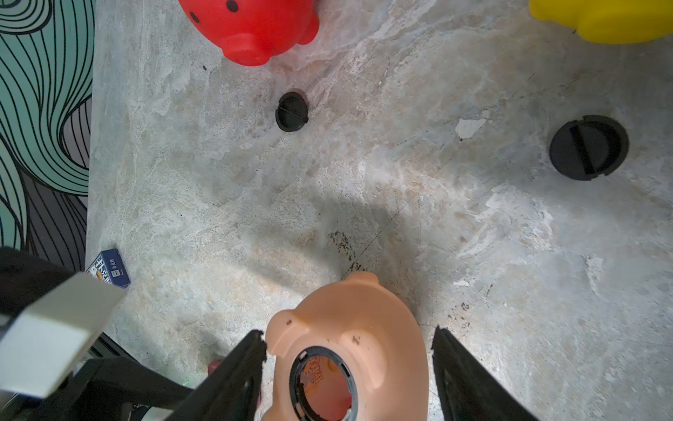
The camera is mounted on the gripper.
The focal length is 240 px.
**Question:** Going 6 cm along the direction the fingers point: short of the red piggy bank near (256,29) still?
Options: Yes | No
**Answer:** Yes

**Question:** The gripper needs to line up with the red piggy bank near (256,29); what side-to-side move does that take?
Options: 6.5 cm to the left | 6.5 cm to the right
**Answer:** 6.5 cm to the left

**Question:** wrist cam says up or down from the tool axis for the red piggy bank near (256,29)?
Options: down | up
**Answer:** up

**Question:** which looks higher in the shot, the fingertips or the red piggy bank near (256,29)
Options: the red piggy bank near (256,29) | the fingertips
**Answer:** the red piggy bank near (256,29)

